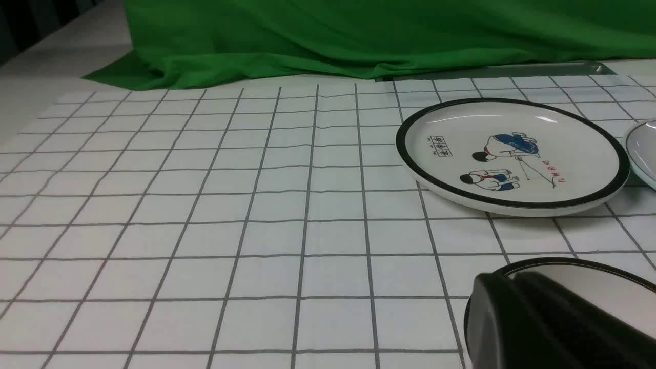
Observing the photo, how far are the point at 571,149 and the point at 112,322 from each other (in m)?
0.395

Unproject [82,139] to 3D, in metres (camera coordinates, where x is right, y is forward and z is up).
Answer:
(-0.258, 0.487, 0.053)

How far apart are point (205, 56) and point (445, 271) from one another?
0.432 metres

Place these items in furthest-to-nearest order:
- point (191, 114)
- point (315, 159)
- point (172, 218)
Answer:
1. point (191, 114)
2. point (315, 159)
3. point (172, 218)

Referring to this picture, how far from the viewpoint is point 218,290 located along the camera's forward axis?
1.009ft

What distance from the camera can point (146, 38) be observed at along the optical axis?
603 mm

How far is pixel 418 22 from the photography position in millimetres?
594

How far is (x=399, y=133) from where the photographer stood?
432 millimetres

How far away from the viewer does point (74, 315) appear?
0.968 ft

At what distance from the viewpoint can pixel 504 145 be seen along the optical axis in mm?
436

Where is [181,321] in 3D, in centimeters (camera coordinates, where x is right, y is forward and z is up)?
(-9.2, 28.8, -8.2)

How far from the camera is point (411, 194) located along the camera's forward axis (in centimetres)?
38.7

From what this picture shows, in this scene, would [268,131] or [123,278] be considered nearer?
[123,278]

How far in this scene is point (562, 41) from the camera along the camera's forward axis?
607 mm

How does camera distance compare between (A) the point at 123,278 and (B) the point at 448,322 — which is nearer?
(B) the point at 448,322

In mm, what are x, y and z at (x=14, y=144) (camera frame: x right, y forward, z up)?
(-328, 485, 47)

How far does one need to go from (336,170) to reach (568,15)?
1.341 feet

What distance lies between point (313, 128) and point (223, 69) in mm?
179

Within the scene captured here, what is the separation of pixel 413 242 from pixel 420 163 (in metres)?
0.097

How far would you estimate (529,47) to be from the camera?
611mm

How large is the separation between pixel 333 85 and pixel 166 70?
210 mm

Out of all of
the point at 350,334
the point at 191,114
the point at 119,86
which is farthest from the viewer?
the point at 119,86

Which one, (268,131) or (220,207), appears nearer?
(220,207)
